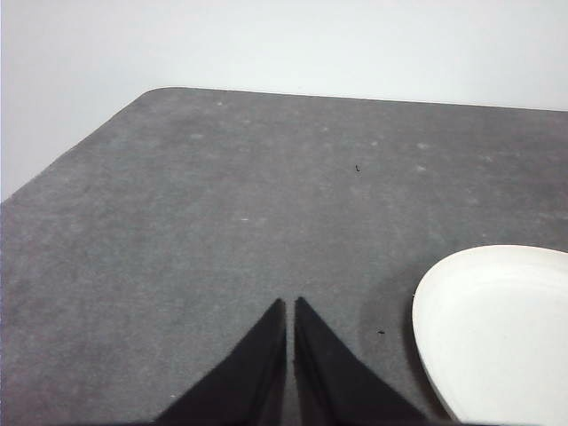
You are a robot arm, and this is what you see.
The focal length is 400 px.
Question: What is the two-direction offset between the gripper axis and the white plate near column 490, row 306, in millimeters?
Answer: right by 145 millimeters, down by 97 millimeters

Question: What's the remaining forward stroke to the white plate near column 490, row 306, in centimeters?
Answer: 15 centimeters

